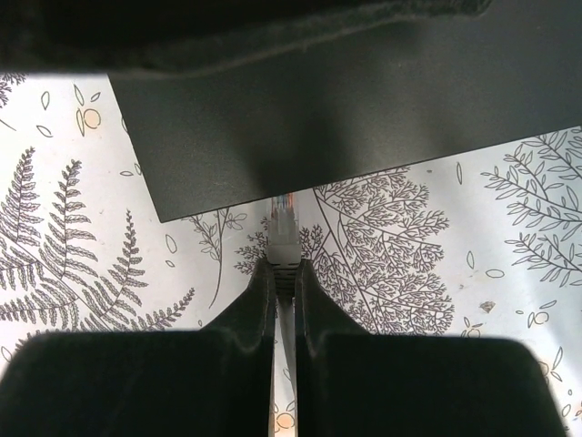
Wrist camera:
Operator: The spot at (x=536, y=27) is less than 200 mm from camera, true? Reply YES or NO.
Robot: YES
Operator: Give the depth of the spot at (x=105, y=157) relative to the camera. Report lengths in millimeters. Digits only.
Robot: 144
Operator: The plug near (x=284, y=232) — depth (millimeters)? Digits only.
Robot: 133
Operator: What's the depth to the spot at (x=228, y=216) (millimeters)? Digits only.
Robot: 148
Operator: which of the spot at (x=22, y=178) and the spot at (x=236, y=166) does the camera see from farther away
Robot: spot at (x=22, y=178)
Operator: Next, the distance between the plug near (x=284, y=232) and the spot at (x=502, y=272). Report lengths in millimeters. Digits only.
Robot: 93
Operator: how far away is the spot at (x=45, y=272) from the camera in this shot
Report lengths in millimeters. Digits only.
Robot: 161
Operator: At what distance from the camera does the spot at (x=502, y=272) appear (millimeters)? Digits only.
Robot: 147
